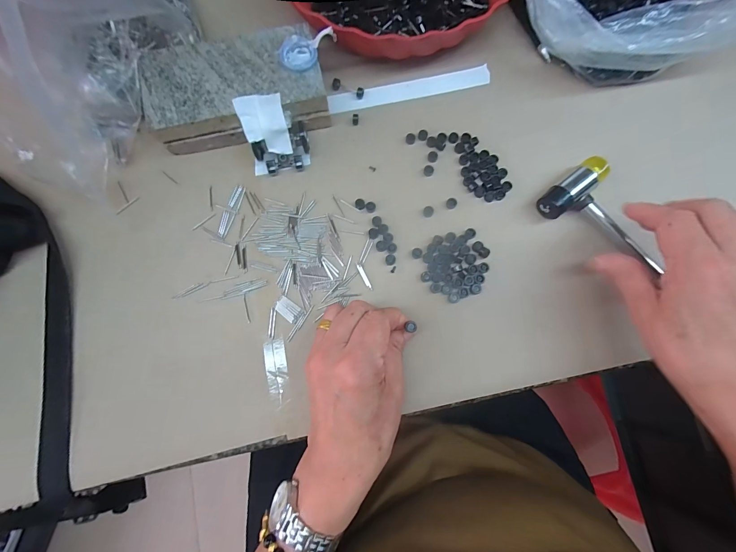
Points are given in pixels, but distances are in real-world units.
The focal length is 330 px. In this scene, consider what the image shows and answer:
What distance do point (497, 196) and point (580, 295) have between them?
10.8 centimetres

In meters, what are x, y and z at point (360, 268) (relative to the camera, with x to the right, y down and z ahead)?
(-0.007, -0.006, 0.281)

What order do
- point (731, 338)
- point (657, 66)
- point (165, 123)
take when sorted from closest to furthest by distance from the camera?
1. point (731, 338)
2. point (165, 123)
3. point (657, 66)

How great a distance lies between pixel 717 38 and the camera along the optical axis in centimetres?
27.3

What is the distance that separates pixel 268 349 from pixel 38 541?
3.512 feet

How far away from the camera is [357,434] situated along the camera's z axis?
20.3 cm

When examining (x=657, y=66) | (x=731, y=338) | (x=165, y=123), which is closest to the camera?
(x=731, y=338)

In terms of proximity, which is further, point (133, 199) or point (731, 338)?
point (133, 199)

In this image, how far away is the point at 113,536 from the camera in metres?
0.942

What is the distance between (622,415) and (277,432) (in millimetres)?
494

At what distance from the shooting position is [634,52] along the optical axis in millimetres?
267

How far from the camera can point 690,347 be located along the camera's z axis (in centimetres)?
19.6

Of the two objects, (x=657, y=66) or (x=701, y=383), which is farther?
(x=657, y=66)

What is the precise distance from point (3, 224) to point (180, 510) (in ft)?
3.970

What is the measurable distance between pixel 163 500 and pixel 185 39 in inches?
51.09

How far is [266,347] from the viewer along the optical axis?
0.881 ft

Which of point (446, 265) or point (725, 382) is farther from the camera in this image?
point (446, 265)

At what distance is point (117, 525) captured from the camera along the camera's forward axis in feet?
3.109

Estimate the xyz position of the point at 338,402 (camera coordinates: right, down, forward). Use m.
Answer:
(-0.019, 0.079, 0.203)

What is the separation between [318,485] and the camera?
21.5 centimetres

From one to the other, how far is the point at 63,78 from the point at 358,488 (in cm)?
37.6

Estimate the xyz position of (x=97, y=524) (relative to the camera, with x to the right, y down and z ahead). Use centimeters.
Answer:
(-75.2, 69.3, 90.7)

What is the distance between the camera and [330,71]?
31.2cm
